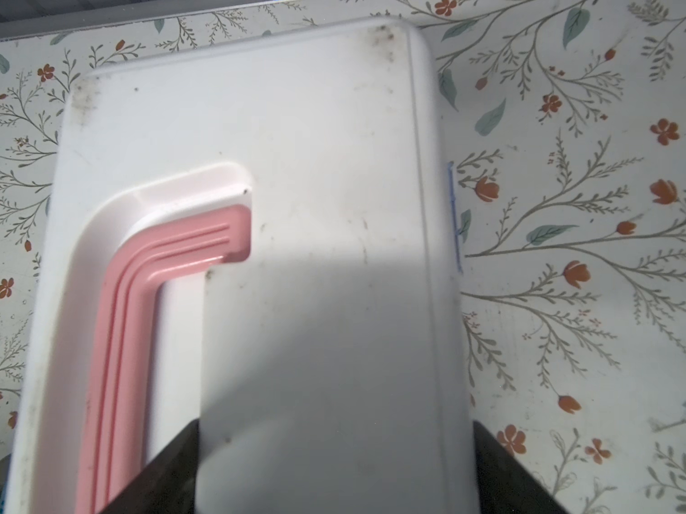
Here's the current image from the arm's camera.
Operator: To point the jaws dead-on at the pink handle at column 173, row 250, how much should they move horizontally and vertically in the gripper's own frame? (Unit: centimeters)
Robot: Aligning the claw with the pink handle at column 173, row 250 in the gripper's frame takes 5.3 centimeters to the left and 4.6 centimeters up.
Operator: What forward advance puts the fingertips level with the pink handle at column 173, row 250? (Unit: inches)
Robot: I'd say 1.2 inches.
